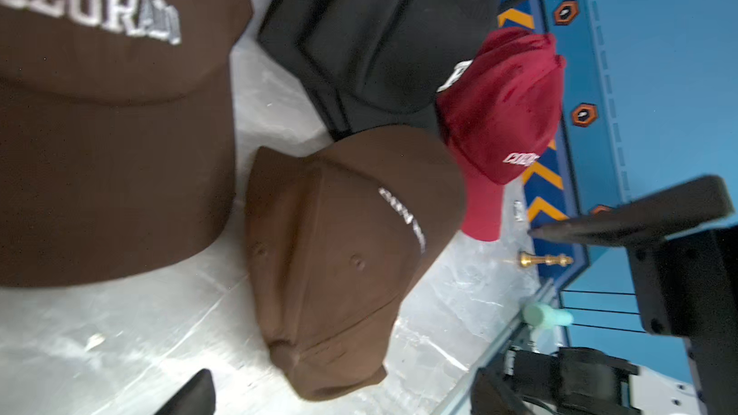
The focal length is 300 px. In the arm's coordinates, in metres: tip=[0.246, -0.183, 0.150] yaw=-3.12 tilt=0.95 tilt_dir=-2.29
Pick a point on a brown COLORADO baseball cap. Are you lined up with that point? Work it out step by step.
Brown COLORADO baseball cap: pixel (79, 135)
Spot straight below the gripper: (199, 327)
Error right in the picture ≈ -0.070 m
Error up in the picture ≈ 0.090 m
Picture right, in the arm's axes = (cos(yaw), sin(yaw)) = (cos(-3.12), sin(-3.12)) = (-1.000, -0.022)
Picture up, in the arm's axes = (-sin(yaw), cos(yaw)) = (0.022, -1.000)
Move = error right × picture right + error up × picture up = -0.070 × (-1.000, -0.022) + 0.090 × (0.022, -1.000) = (0.072, -0.088) m
Goal = tip + move = (0.246, -0.183) + (0.072, -0.088) = (0.318, -0.271) m
Length of the move = √(0.072² + (-0.088)²) = 0.114 m
Lined up (within 0.02 m)? 0.114 ≥ 0.02, so no
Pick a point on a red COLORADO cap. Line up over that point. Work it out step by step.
Red COLORADO cap: pixel (498, 109)
Spot straight below the gripper: (199, 327)
Error right in the picture ≈ 0.273 m
Error up in the picture ≈ 0.199 m
Picture right, in the arm's axes = (cos(yaw), sin(yaw)) = (cos(-3.12), sin(-3.12)) = (-1.000, -0.022)
Picture up, in the arm's axes = (-sin(yaw), cos(yaw)) = (0.022, -1.000)
Move = error right × picture right + error up × picture up = 0.273 × (-1.000, -0.022) + 0.199 × (0.022, -1.000) = (-0.269, -0.205) m
Goal = tip + move = (0.246, -0.183) + (-0.269, -0.205) = (-0.023, -0.388) m
Length of the move = √((-0.269)² + (-0.205)²) = 0.338 m
Lined up already (within 0.02 m)? 0.338 ≥ 0.02, so no
